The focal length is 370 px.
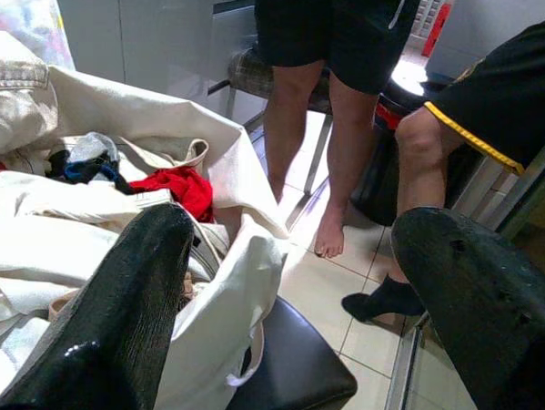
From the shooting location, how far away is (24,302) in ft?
0.751

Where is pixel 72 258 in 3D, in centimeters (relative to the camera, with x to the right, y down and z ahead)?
(-14.1, 3.8, 25.7)

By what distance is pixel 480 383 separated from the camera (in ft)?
0.238

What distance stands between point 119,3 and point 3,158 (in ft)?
1.696

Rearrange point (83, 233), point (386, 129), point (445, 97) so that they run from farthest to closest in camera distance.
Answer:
point (386, 129), point (445, 97), point (83, 233)

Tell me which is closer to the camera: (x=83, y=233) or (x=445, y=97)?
(x=83, y=233)

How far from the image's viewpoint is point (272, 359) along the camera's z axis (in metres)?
0.532

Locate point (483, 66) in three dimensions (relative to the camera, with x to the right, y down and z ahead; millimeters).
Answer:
(376, -246, 656)

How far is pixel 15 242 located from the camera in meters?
0.243

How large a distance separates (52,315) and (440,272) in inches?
9.45

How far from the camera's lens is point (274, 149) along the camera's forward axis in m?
1.109

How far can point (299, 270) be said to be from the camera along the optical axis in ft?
3.436

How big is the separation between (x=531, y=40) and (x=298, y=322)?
0.600m

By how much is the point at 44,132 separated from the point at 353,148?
77.2cm

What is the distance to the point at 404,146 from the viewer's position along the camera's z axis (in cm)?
75.1

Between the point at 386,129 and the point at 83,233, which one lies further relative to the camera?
the point at 386,129

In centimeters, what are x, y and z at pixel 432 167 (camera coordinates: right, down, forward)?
(32.0, -7.5, 74.0)

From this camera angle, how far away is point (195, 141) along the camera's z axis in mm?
447

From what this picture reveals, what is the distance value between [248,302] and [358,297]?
2.444 feet

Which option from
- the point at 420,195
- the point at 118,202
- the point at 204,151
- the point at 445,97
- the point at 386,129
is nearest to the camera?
the point at 118,202

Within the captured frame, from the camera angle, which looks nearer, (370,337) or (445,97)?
(445,97)

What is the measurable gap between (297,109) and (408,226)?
947 millimetres

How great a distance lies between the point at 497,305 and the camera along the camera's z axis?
2.61 inches
